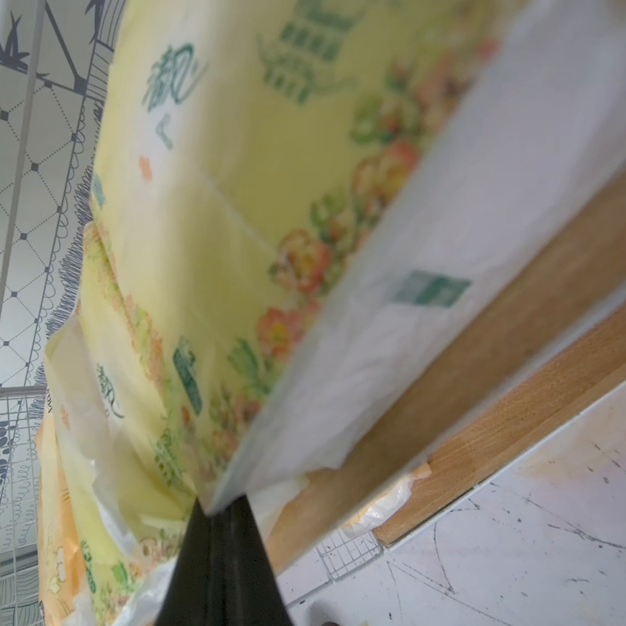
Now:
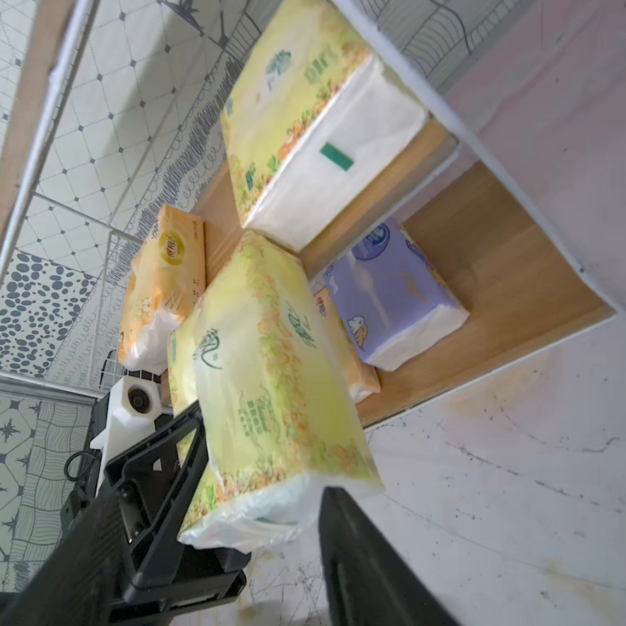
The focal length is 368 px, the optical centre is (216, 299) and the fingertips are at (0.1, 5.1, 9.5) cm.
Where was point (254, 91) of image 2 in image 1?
[134, 153]
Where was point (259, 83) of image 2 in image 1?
[139, 133]
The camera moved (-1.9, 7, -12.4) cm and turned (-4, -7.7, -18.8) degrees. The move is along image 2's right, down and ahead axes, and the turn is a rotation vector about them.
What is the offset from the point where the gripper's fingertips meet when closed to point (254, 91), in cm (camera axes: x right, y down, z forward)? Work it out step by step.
Match in image 1: (134, 153)
Lens distortion: small, but non-square pixels can throw off triangulation
Depth ~ 22.2 cm
Right of the camera ~ 2.3 cm
Down from the camera ~ -11.7 cm
From the fingertips = (right, down, depth) - fingertips = (2.3, -11.7, 22.2) - (0.1, 5.1, 9.5) = (2.2, -16.8, 12.7) cm
Between the fingers? no
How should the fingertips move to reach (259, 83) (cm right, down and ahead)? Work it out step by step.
Match in image 1: (139, 133)
Lens distortion: small, but non-square pixels can throw off triangulation
Depth ~ 21.8 cm
Right of the camera ~ 2.5 cm
Down from the camera ~ -12.0 cm
From the fingertips = (right, down, depth) - fingertips = (2.5, -12.0, 21.8) - (0.1, 5.1, 9.5) = (2.4, -17.1, 12.3) cm
Between the fingers? no
